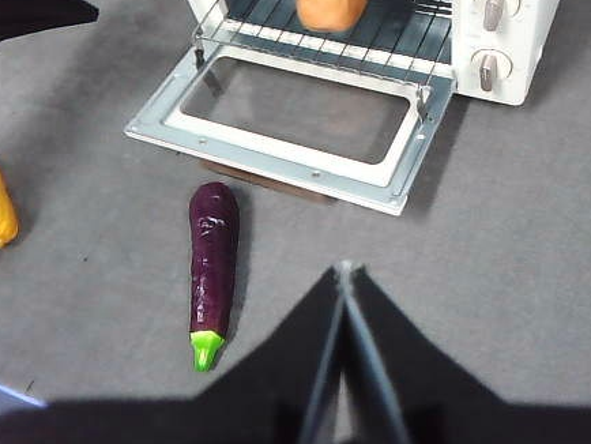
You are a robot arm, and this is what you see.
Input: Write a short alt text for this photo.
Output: A purple eggplant with a green stem lies on a gray surface in front of an open white toaster oven.
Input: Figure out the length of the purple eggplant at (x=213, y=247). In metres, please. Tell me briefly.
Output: I'd put the purple eggplant at (x=213, y=247) at 0.162 m.
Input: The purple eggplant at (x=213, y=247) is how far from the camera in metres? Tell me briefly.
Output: I'd estimate 0.538 m.
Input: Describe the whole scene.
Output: A white toaster oven stands at the top of the view with its door folded down and an orange-brown item on its wire rack. A dark purple vegetable with a green end lies on the gray surface in front of it, and part of a yellow object shows at the left edge. Dark gripper fingers reach in from the bottom of the view.
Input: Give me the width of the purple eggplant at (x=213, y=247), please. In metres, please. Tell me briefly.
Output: I'd estimate 0.038 m.
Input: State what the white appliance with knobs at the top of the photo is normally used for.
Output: It is normally used for toasting, baking or heating food.
